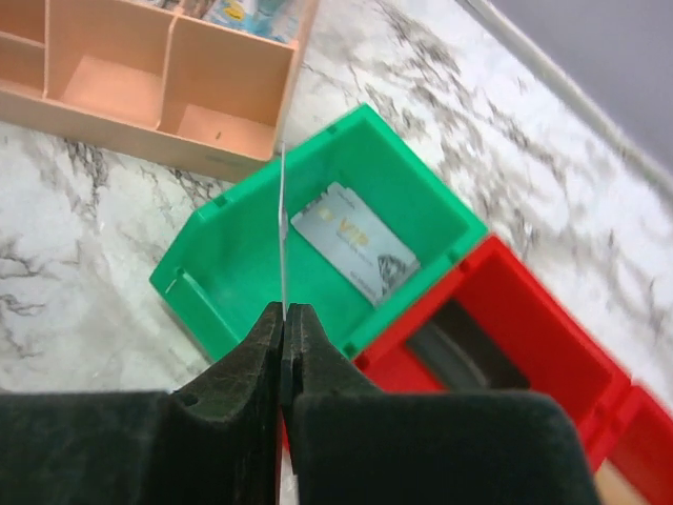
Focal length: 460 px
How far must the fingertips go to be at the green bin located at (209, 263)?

6.9 inches.

